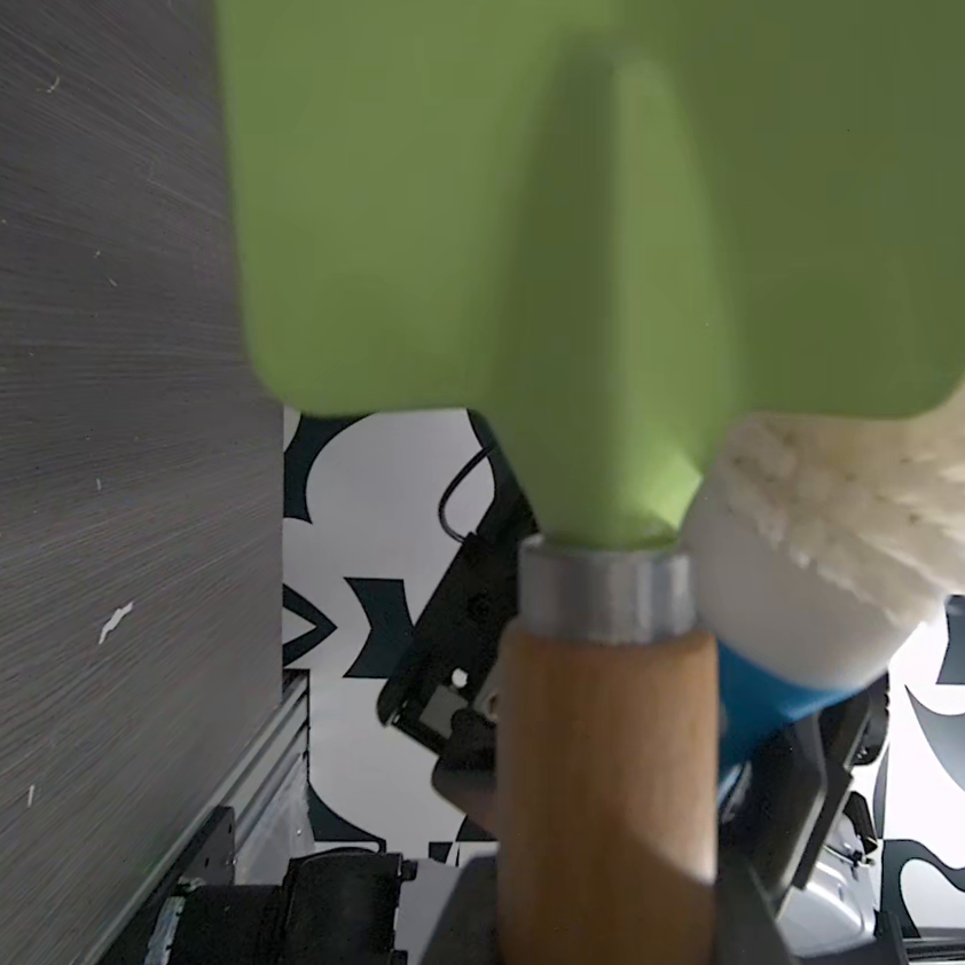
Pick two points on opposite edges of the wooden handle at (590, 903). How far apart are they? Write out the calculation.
Actual size ≈ 2.0 cm
Opposite edges: (499, 902), (713, 905)
Size in the image = √((713 - 499)² + (905 - 902)²) = 214 px
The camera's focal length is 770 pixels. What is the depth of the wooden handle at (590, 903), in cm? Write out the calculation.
Distance from the camera = focal length · actual size / size in the image = 770 · 2.0 / 214 = 7.2 cm
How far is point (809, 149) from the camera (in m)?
0.064
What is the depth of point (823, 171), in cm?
6.4
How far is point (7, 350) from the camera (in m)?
0.315
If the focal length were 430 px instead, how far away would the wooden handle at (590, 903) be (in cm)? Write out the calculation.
Distance from the camera = focal length · actual size / size in the image = 430 · 2.0 / 214 = 4.0 cm
